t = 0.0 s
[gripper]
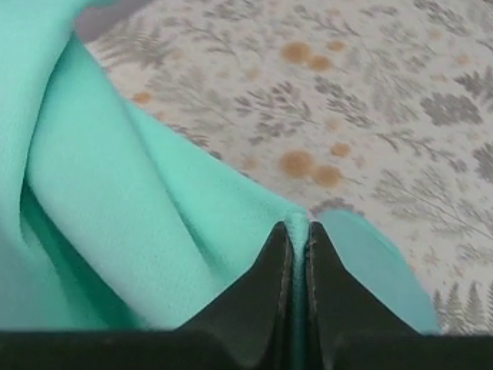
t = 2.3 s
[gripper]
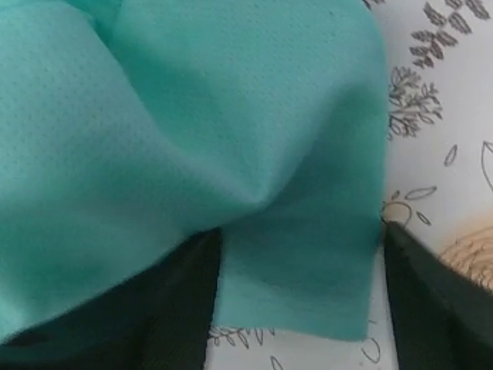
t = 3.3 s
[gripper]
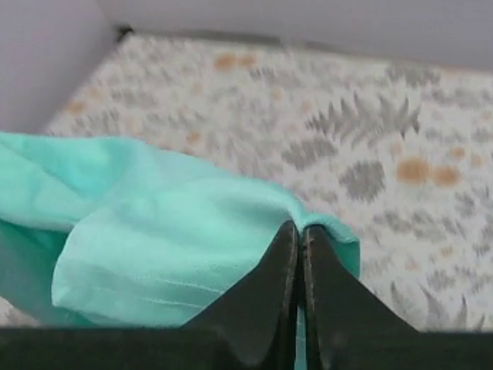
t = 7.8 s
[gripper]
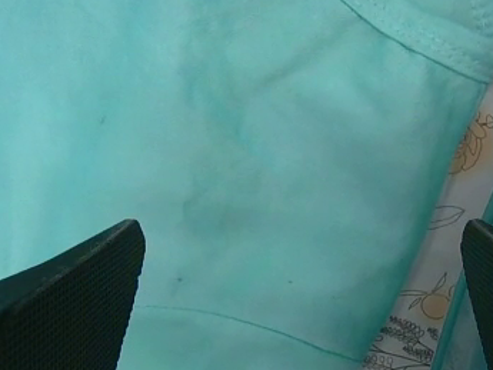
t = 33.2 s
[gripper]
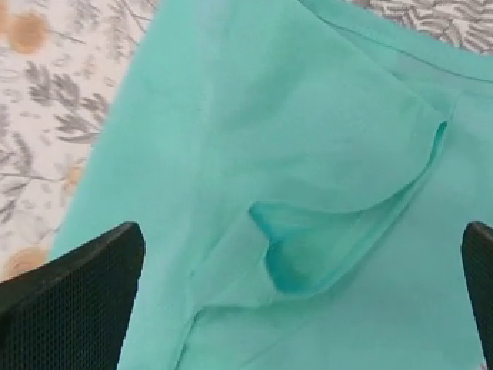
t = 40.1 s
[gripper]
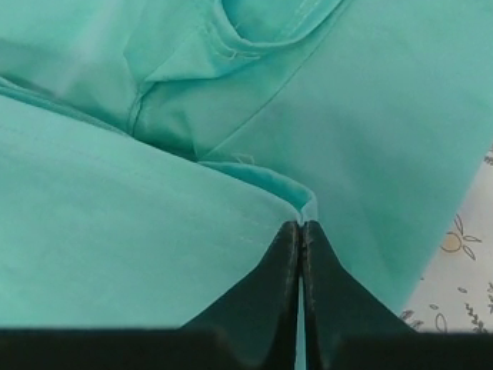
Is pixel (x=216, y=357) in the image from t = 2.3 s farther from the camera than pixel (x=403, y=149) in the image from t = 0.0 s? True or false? false
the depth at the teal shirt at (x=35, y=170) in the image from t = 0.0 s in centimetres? 19.6 centimetres
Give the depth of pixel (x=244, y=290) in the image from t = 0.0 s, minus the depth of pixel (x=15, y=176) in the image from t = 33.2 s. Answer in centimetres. -27.7 centimetres
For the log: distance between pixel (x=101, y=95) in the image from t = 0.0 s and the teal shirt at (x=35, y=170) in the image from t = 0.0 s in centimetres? 3.6 centimetres
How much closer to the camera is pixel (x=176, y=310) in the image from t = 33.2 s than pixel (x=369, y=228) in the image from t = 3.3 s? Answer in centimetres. 30.0 centimetres
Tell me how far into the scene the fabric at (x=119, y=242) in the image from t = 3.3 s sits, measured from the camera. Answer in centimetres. 17.9 centimetres
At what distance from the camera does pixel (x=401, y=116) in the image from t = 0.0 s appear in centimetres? 65.9 centimetres
